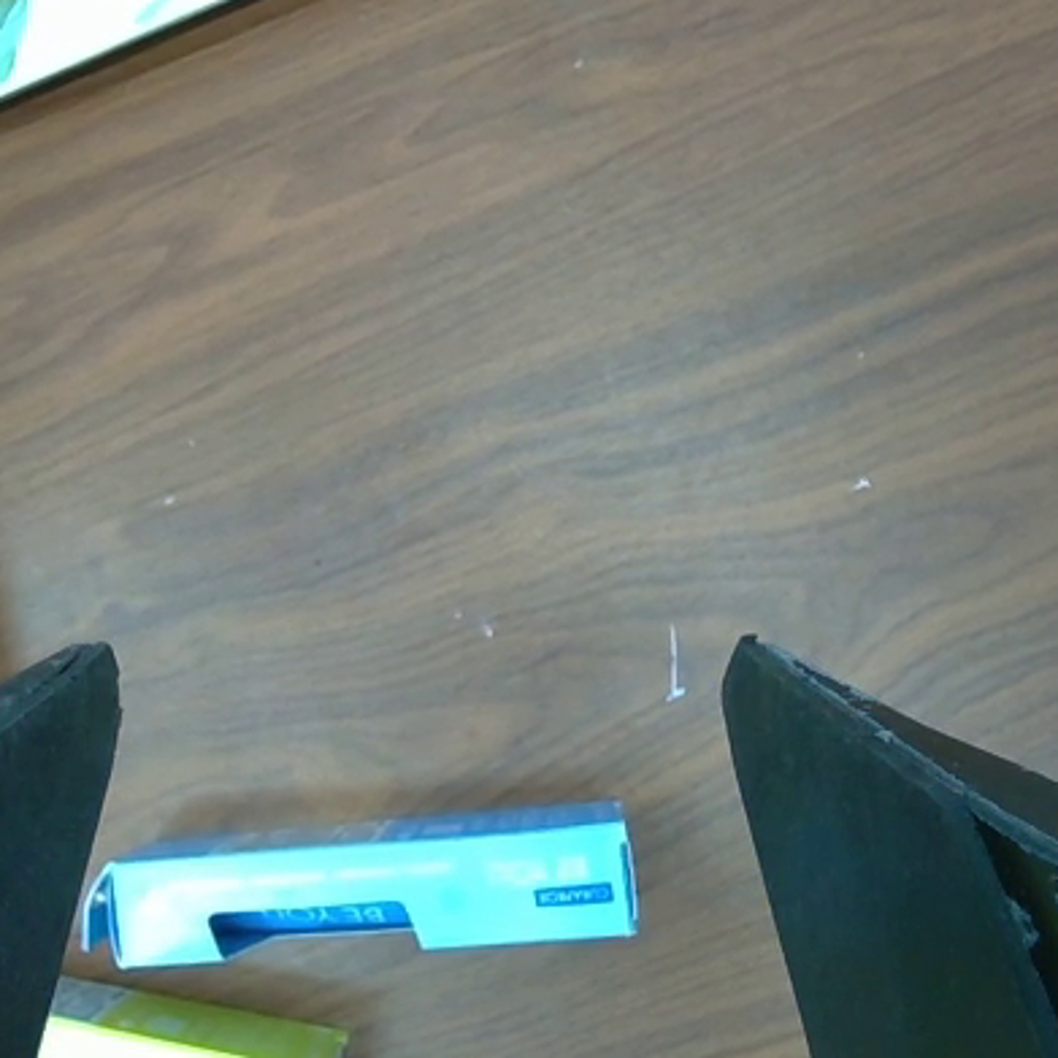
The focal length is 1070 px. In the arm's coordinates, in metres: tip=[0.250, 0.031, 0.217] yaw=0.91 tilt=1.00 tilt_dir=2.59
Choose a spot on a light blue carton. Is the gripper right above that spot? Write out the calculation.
Light blue carton: pixel (380, 880)
Spot straight below the gripper: (524, 664)
Error right in the image ≈ -0.040 m
Error up in the image ≈ -0.064 m
Image right, in the arm's axes = (cos(yaw), sin(yaw)) = (cos(0.91), sin(0.91)) = (0.614, 0.790)
Image up, in the arm's axes = (-sin(yaw), cos(yaw)) = (-0.790, 0.614)
Move = error right × image right + error up × image up = -0.040 × (0.614, 0.790) + (-0.064) × (-0.790, 0.614) = (0.026, -0.071) m
Goal = tip + move = (0.250, 0.031) + (0.026, -0.071) = (0.276, -0.040) m
Length of the move = √(0.026² + (-0.071)²) = 0.076 m
Lined up (within 0.02 m)? 0.076 ≥ 0.02, so no
